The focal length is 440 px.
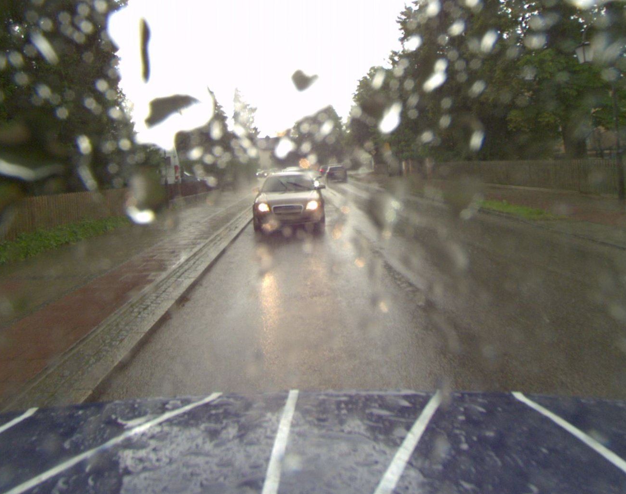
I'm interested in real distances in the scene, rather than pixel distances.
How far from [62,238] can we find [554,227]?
10593 millimetres

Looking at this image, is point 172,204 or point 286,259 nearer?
point 286,259

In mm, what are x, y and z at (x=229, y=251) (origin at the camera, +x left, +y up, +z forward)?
(1698, -51, 8864)

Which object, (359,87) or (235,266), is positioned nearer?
(235,266)

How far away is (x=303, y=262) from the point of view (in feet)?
25.3

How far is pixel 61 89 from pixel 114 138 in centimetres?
478

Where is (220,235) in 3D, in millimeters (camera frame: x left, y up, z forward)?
(2249, 299, 10496)

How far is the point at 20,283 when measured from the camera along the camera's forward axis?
301 inches

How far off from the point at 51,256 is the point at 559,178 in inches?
578

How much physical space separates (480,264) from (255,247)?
4610mm

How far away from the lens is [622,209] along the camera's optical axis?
1162cm

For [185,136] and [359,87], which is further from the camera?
[359,87]

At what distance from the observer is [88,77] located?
326 inches

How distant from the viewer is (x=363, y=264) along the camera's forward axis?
7.42 m

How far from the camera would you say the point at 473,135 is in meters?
20.3

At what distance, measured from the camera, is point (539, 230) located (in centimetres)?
980

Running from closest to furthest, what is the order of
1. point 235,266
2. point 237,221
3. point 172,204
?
point 235,266
point 237,221
point 172,204

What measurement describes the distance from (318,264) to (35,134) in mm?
6636

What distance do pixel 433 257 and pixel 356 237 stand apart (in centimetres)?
270

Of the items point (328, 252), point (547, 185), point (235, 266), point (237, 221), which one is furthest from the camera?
point (547, 185)

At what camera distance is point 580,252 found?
765 cm

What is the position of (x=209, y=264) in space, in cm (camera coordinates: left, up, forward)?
(174, -27, 730)

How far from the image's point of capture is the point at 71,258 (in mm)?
9066
